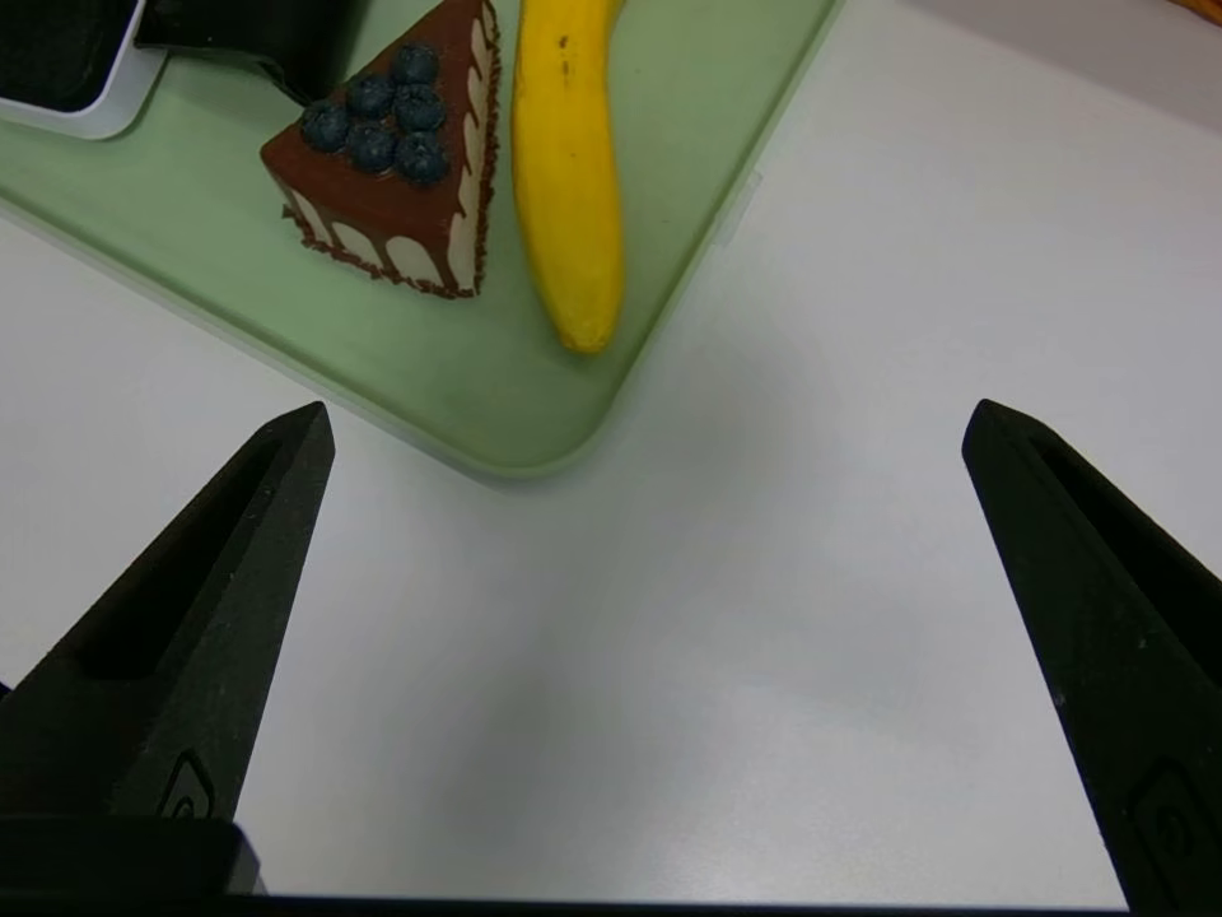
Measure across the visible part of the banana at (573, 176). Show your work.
Physical size ≈ 3.3 cm
Edge pixels: (513, 177), (616, 176)
Apparent size = sqrt((616 - 513)^2 + (177 - 176)^2) = 103 px
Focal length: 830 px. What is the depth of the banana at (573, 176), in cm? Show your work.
Depth = focal length * physical size / apparent size = 830 * 3.3 / 103 = 26.6 cm
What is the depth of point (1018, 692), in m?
0.259
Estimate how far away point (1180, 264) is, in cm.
27.9
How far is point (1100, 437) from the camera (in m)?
0.271
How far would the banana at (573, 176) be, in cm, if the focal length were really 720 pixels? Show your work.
Depth = focal length * physical size / apparent size = 720 * 3.3 / 103 = 23.1 cm
